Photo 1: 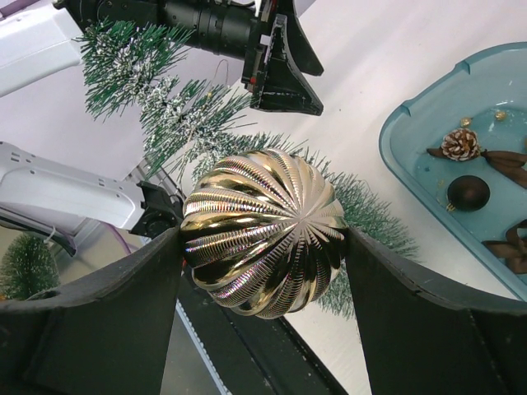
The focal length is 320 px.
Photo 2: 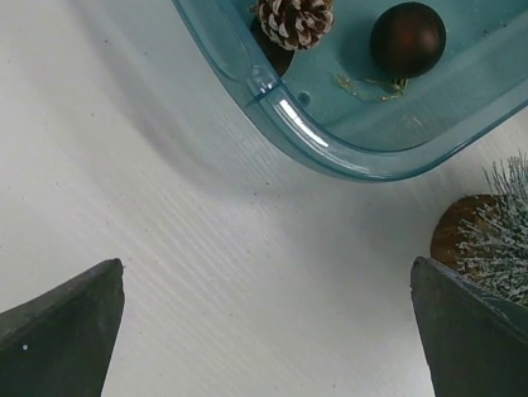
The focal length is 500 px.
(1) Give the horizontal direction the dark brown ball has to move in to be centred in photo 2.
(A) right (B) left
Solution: B
